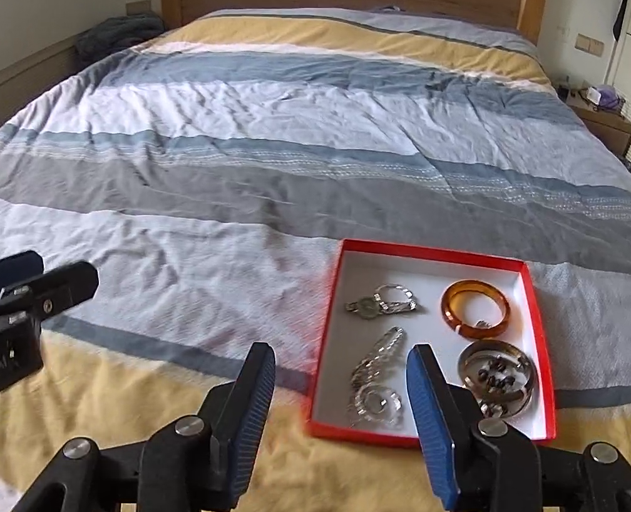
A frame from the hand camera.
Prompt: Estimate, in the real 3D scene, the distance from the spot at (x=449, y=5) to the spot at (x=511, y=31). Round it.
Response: I'd say 12 inches.

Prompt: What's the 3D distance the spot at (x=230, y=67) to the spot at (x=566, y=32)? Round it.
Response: The distance is about 63 inches.

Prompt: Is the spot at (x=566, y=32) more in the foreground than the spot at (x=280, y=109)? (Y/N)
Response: N

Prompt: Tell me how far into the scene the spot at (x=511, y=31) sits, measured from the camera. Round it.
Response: It's 52 inches away.

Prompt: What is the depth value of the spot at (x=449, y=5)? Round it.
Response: Approximately 55 inches.

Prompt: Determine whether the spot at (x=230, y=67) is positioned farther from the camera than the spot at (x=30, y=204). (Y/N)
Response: Y

